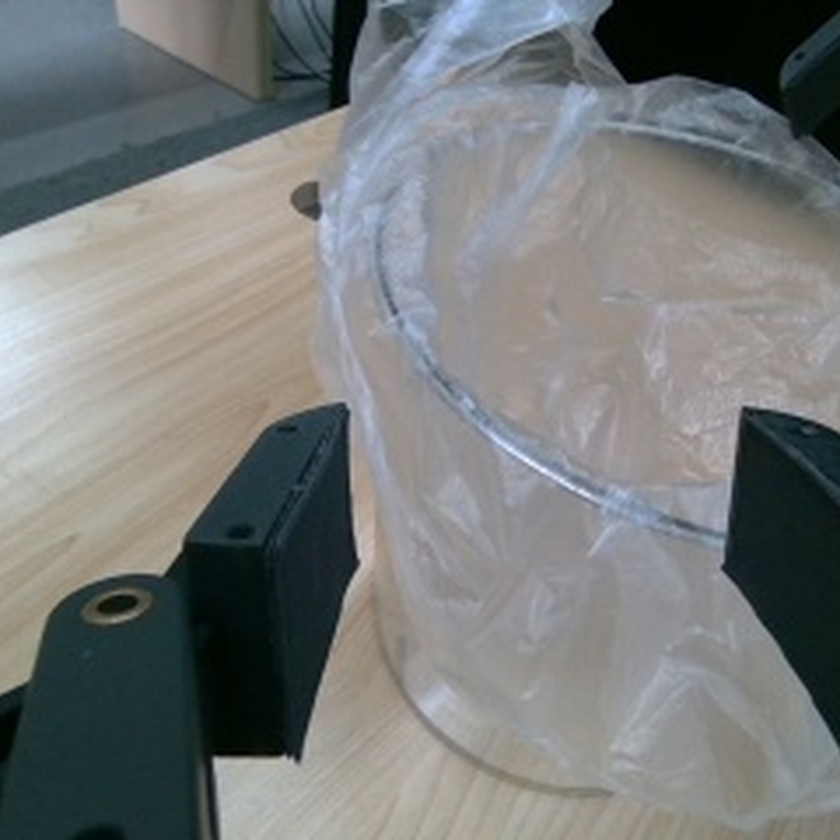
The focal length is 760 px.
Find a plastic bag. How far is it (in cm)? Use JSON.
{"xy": [715, 316], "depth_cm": 24.9}
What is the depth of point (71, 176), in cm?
156.7
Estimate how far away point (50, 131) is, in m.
1.67
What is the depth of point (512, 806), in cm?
24.6
